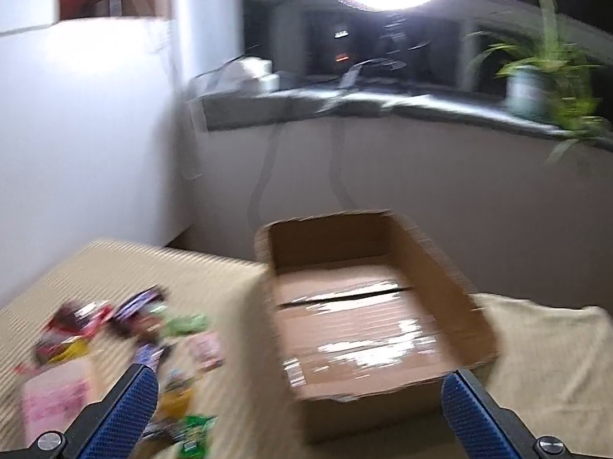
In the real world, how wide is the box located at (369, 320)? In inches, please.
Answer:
about 7.4 inches
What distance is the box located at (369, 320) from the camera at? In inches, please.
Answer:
about 13.7 inches
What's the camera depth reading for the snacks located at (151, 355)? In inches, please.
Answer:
about 11.6 inches
